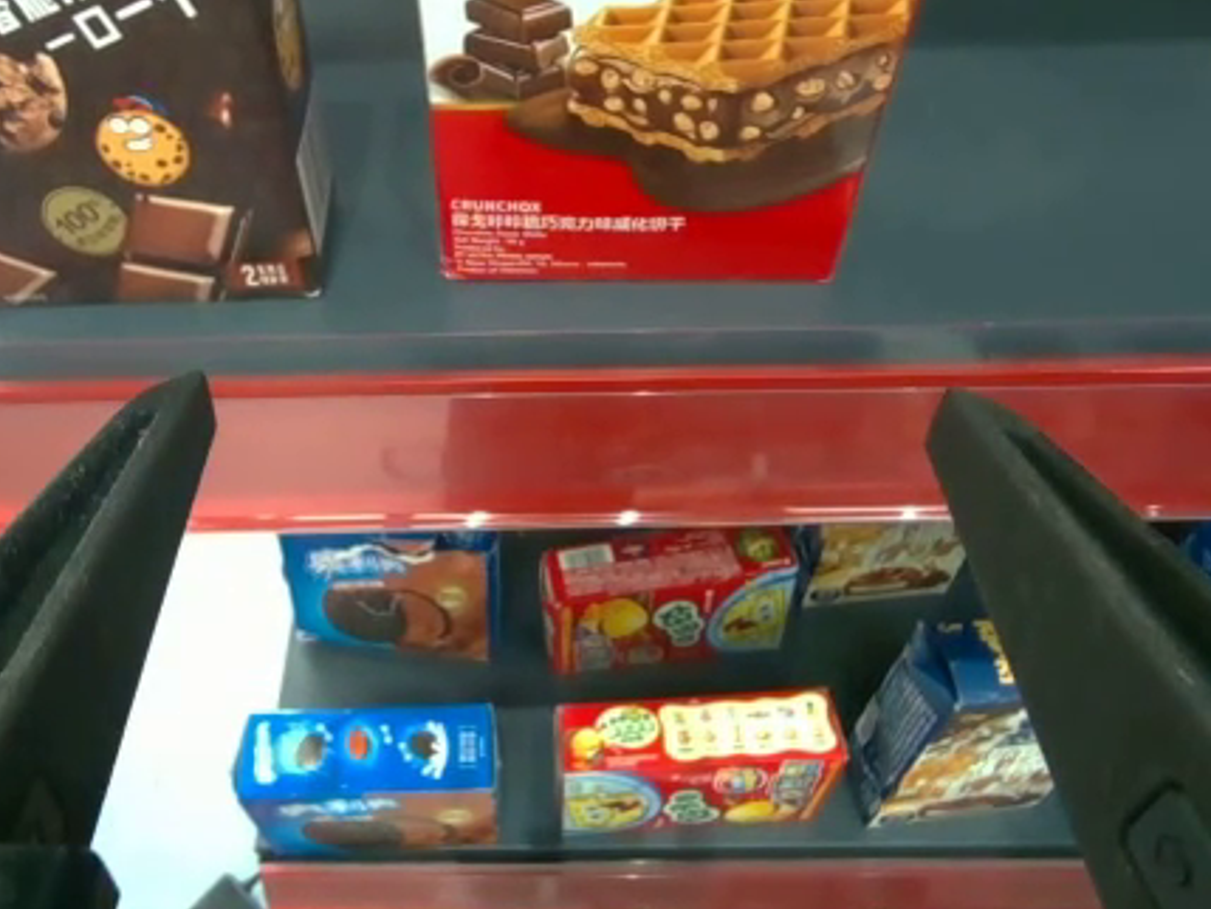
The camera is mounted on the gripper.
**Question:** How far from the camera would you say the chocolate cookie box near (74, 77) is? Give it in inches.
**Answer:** about 7 in

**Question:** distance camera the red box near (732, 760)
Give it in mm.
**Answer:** about 447 mm

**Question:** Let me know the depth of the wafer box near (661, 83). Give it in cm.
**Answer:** about 18 cm

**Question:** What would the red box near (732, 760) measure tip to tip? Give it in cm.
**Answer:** about 14 cm

